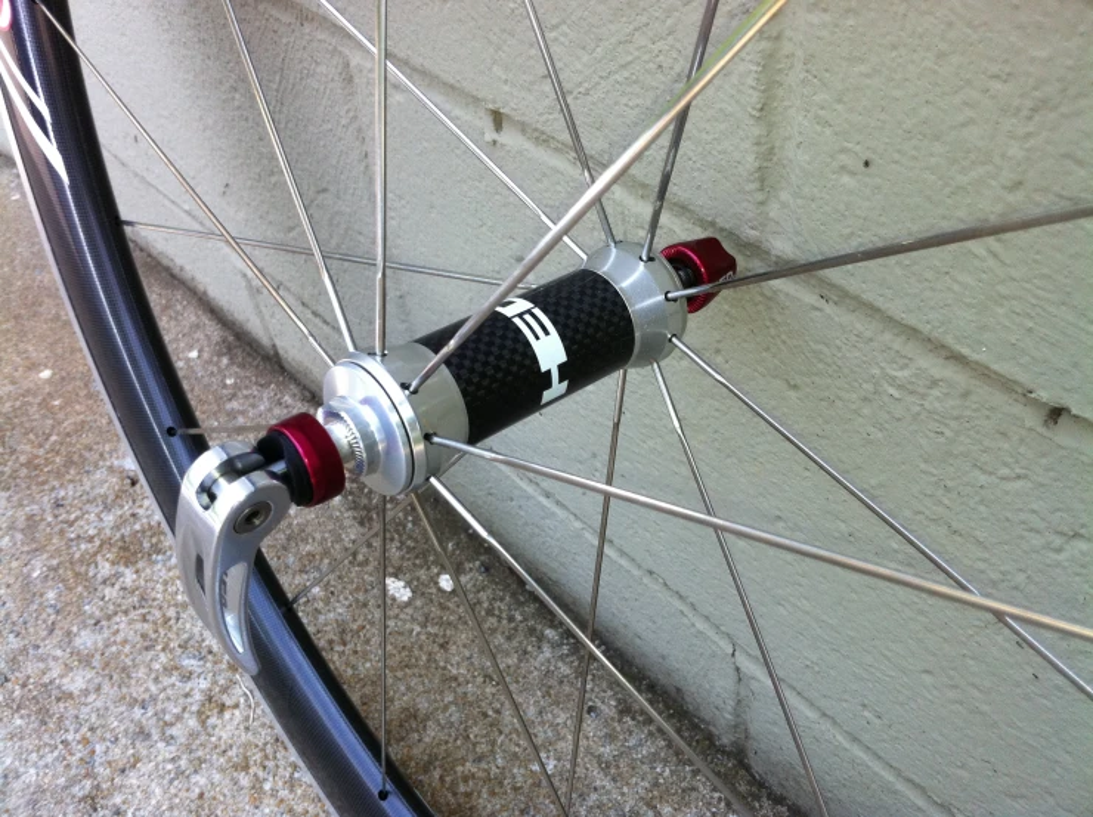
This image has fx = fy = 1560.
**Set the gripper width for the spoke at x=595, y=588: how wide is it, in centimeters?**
Roughly 0.2 cm.

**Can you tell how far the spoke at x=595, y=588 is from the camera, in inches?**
Estimated at 19.4 in.

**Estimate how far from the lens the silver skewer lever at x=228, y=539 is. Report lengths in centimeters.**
About 34.9 cm from the camera.

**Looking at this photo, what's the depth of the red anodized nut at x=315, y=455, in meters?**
0.356 m, roughly.

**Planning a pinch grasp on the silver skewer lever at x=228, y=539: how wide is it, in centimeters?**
Best guess: 2.0 cm.

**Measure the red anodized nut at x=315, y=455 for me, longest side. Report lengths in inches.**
0.8 in or so.

